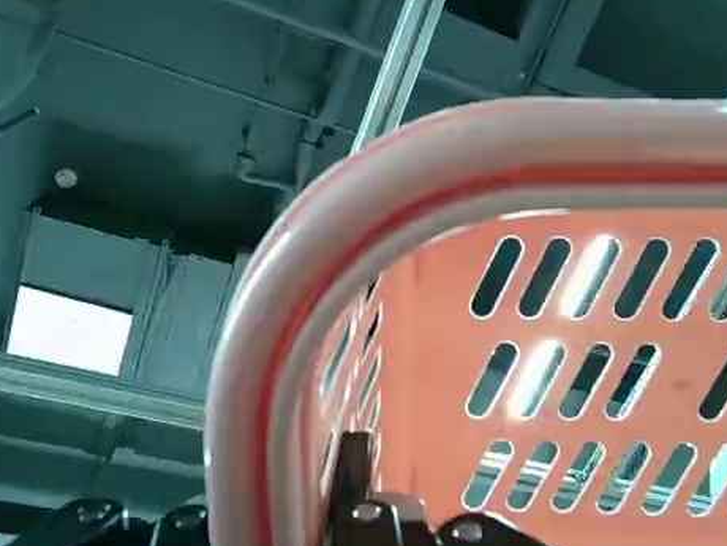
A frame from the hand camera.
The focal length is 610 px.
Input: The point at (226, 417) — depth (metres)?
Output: 0.083
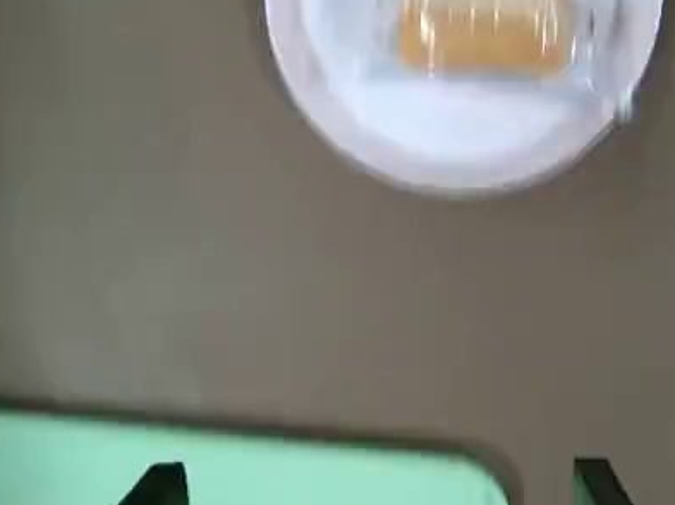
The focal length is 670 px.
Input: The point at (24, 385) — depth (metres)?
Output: 0.396
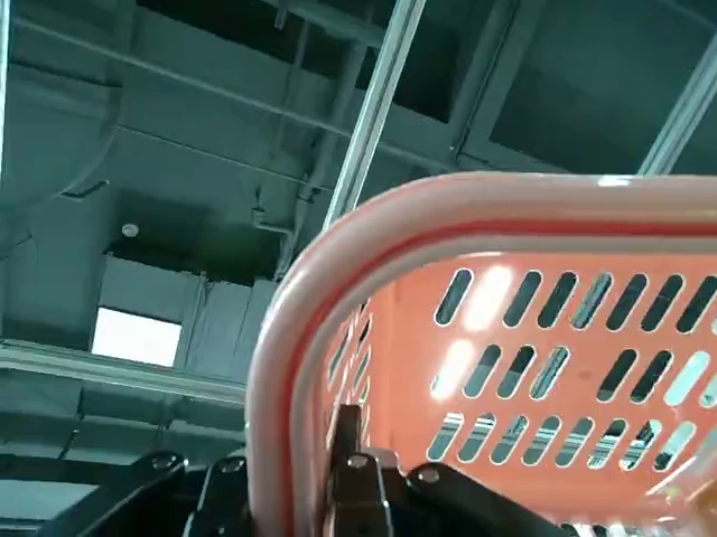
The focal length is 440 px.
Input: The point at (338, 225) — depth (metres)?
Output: 0.082
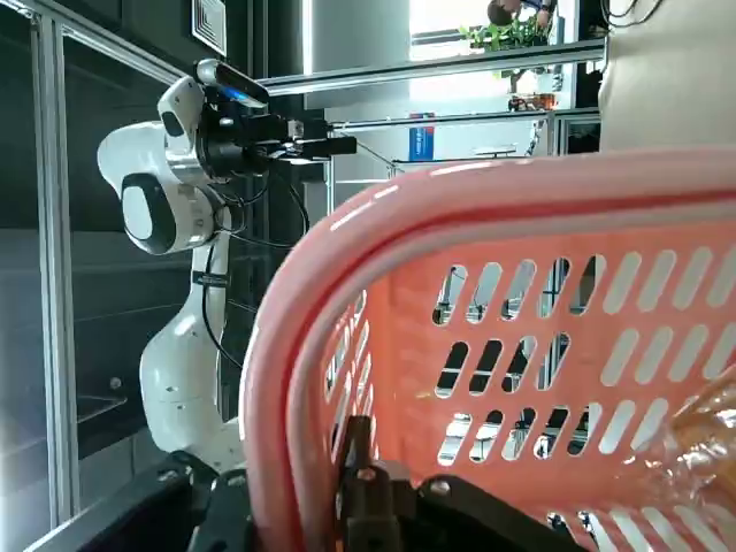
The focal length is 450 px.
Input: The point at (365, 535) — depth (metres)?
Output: 0.080
